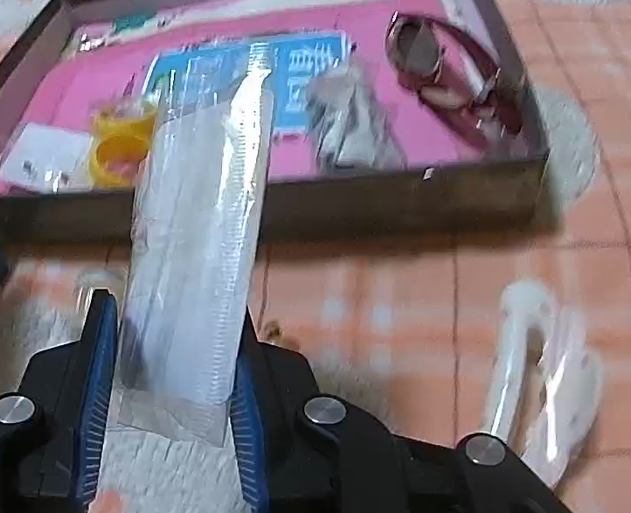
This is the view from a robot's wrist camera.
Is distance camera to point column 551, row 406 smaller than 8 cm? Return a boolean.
False

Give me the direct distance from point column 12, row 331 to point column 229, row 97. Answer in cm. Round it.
Estimated: 17 cm.

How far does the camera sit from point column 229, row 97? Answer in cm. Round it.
Somewhere near 12 cm.

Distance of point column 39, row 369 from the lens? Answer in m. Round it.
Around 0.09 m.

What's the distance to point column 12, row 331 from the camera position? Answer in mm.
Depth: 216 mm.

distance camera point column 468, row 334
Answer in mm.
The camera is 193 mm from point column 468, row 334.

